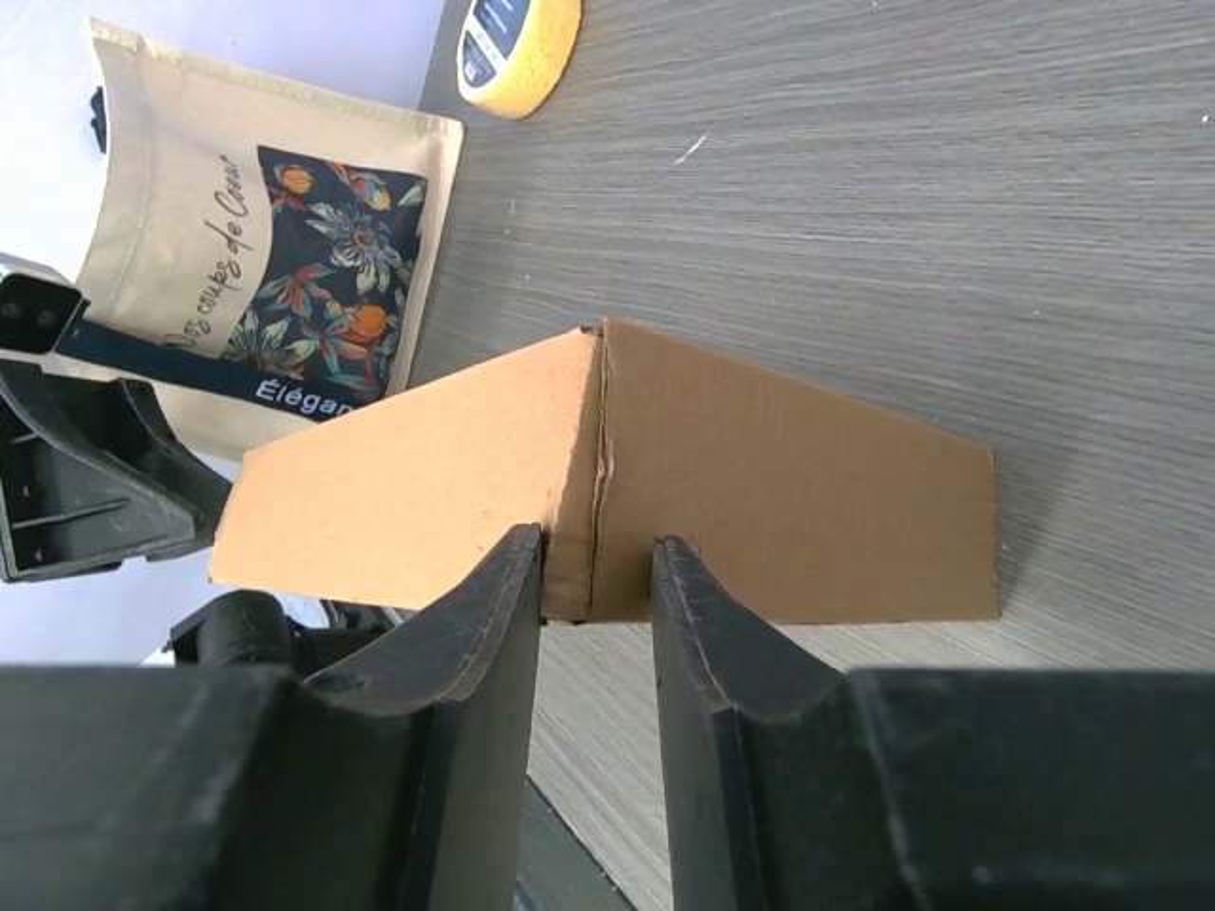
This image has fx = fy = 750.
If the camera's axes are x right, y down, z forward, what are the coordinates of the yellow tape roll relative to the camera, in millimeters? (-63, -277, 495)
